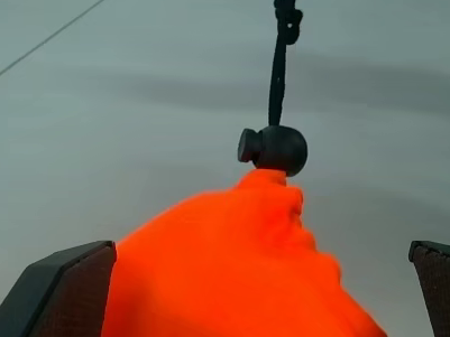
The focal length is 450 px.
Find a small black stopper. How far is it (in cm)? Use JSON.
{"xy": [276, 147], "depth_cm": 14.0}
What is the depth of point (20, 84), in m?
0.30
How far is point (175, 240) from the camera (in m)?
0.11
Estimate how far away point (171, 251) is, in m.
0.11
